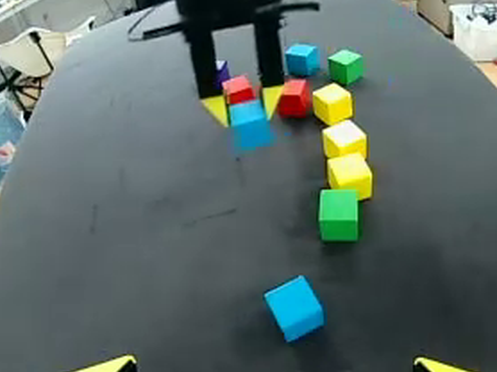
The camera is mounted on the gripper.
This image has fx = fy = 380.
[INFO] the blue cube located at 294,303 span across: 3.1 cm.
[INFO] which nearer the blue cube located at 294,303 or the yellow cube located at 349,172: The blue cube.
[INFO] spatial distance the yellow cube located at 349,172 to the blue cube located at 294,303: 12.2 cm.
